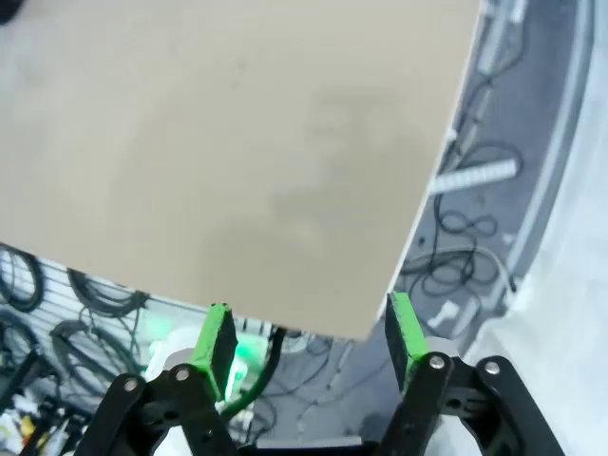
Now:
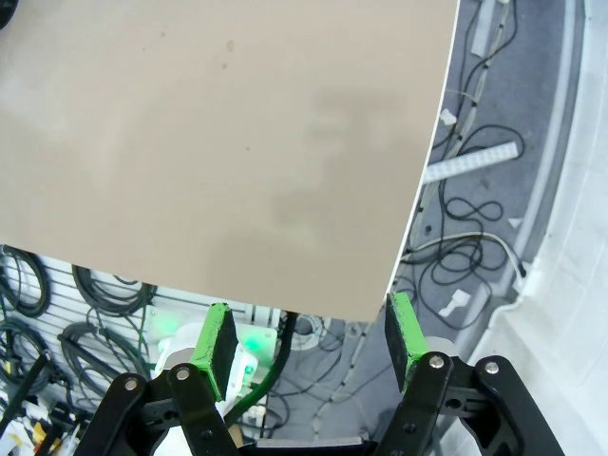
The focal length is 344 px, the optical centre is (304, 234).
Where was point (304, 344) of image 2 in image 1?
[292, 346]
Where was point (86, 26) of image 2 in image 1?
[92, 29]
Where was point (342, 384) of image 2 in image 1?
[328, 387]
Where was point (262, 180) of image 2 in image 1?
[264, 201]
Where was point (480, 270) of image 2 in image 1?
[471, 283]
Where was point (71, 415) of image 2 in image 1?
[60, 410]
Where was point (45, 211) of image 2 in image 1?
[43, 214]
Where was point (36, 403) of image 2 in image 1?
[24, 395]
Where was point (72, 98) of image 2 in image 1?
[75, 103]
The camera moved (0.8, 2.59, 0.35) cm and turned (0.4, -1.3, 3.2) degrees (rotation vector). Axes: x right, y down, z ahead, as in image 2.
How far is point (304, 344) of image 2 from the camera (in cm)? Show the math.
Same point in image 1: (292, 346)
Lens distortion: small
Without the rotation = (292, 346) rotated by (-0.4, 1.3, -3.2) degrees = (306, 349)
Disparity in y = 349 - 344 = 5 px, too small to triangulate
Depth ~ 135.0 cm
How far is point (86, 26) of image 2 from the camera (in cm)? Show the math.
Same point in image 1: (92, 29)
Lens distortion: too large to triangulate
Depth ~ 28.8 cm
